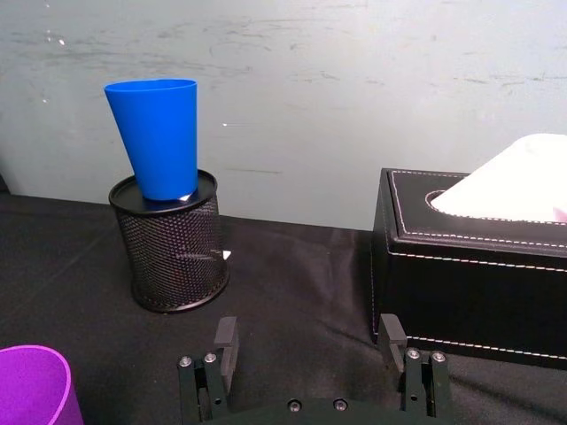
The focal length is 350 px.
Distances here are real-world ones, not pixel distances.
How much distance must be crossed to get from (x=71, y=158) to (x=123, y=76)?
10.09 inches

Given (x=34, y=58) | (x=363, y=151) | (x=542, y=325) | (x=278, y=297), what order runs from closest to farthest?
(x=542, y=325), (x=278, y=297), (x=363, y=151), (x=34, y=58)

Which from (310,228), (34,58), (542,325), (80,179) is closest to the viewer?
(542,325)

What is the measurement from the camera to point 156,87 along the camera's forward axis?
26.8cm

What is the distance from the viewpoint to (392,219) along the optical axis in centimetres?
23.9

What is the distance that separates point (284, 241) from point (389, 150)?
33.1cm

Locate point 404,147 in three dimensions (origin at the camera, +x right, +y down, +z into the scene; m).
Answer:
(0.212, -0.115, 0.607)

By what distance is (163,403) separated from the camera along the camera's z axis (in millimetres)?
220

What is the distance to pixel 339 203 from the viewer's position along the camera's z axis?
0.691 metres

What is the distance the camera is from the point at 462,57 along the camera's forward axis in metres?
0.523

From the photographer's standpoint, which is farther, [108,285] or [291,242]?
[291,242]

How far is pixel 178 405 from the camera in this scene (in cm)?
21.9

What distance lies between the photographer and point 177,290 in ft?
0.931

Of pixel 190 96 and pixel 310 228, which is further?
pixel 310 228

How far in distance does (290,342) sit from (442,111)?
0.476m

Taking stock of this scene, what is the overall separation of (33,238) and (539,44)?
27.98 inches

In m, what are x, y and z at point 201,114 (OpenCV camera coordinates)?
(-0.155, -0.188, 0.665)

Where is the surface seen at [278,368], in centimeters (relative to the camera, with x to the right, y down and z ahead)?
(-0.3, 10.8, 24.2)

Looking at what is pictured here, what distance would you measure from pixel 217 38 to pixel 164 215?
17.98 inches

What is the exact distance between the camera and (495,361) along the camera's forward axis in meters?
0.241

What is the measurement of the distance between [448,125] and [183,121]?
0.485m

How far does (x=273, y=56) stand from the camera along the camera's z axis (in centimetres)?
58.5

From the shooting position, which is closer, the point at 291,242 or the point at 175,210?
the point at 175,210
